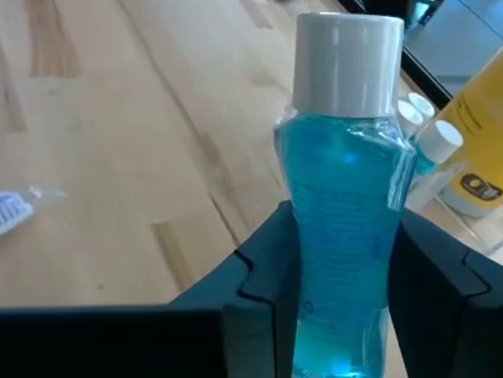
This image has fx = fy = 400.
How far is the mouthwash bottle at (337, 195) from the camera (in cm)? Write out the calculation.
True size ≈ 2.6 cm
Edges: (290, 195), (406, 195)
Size in the image = 406 - 290 = 116 px
Depth = focal length * true size / size in the image = 400 * 2.6 / 116 = 9.0 cm
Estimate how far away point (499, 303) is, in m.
0.06
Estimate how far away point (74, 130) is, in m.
0.25
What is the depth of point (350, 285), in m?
0.09
